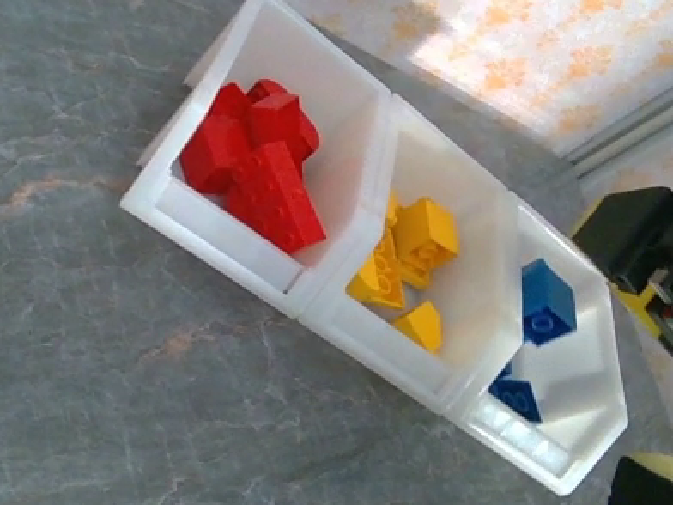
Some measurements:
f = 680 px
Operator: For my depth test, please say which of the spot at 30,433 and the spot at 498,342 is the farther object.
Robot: spot at 498,342
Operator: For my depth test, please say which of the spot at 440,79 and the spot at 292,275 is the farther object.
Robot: spot at 440,79
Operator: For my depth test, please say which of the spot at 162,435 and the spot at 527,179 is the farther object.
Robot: spot at 527,179
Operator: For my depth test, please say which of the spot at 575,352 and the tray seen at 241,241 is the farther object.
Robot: spot at 575,352
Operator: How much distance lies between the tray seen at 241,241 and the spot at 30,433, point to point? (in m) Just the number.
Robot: 0.145
